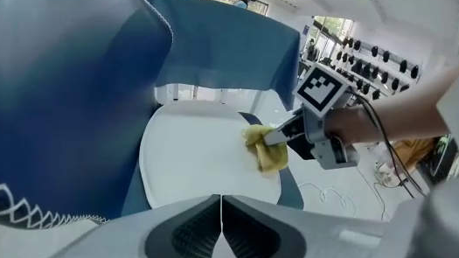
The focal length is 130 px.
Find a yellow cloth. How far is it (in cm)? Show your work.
Position in the image: (271, 157)
Endpoints: (255, 125), (279, 169)
Apparent size = √((279 − 255)² + (169 − 125)²) = 50 px
Actual size ≈ 11.3 cm
Depth = focal length × actual size ÷ apparent size = 130 × 11.3 ÷ 50 = 29.4 cm
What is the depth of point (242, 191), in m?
0.23
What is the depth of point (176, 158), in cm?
25.7
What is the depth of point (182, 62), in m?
0.47
